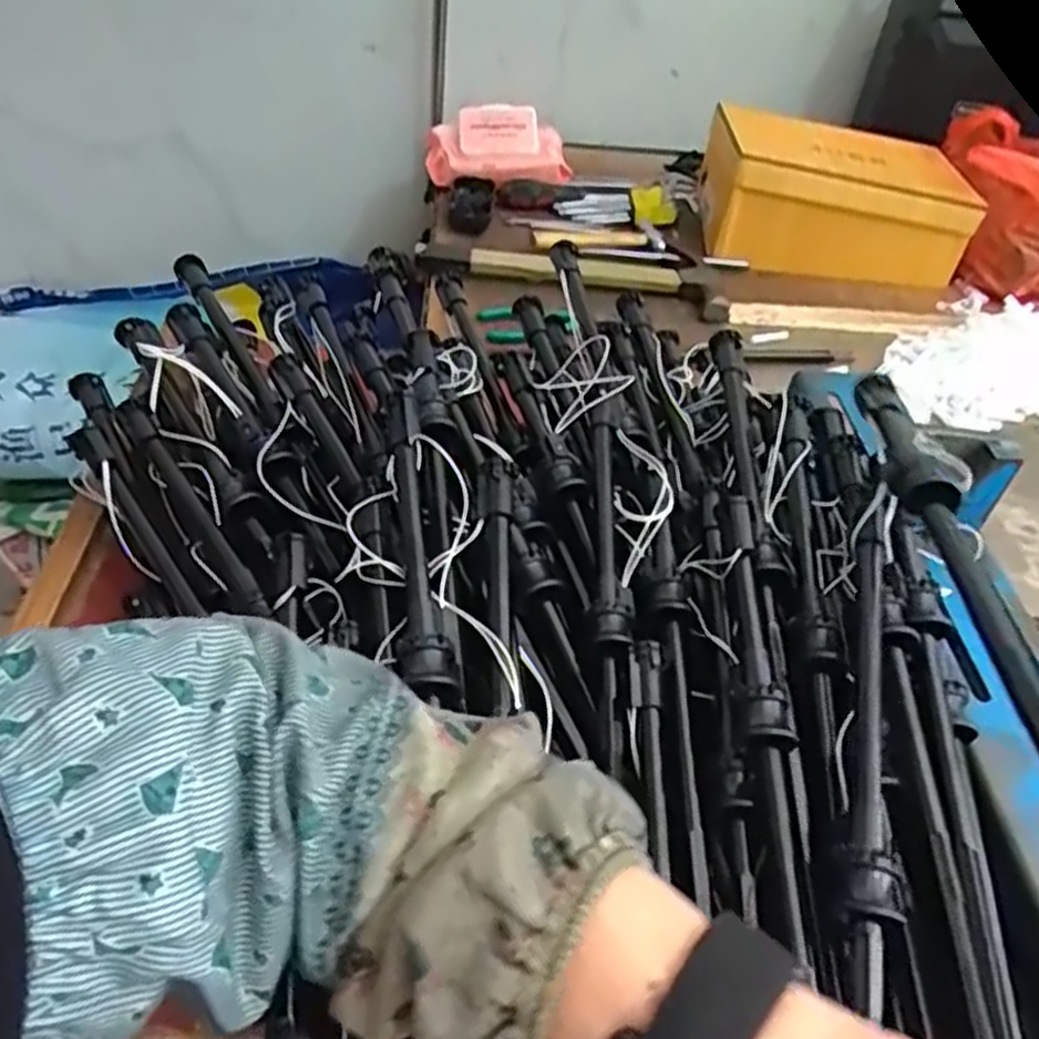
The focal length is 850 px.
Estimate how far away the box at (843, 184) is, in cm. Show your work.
Opposite edges: (702, 175), (976, 231)
Real size: about 32.9 cm
Size in the image = sqrt((976 - 702)^2 + (231 - 175)^2) = 280 px
Distance from the camera = focal length * real size / size in the image = 850 * 32.9 / 280 = 99.9 cm
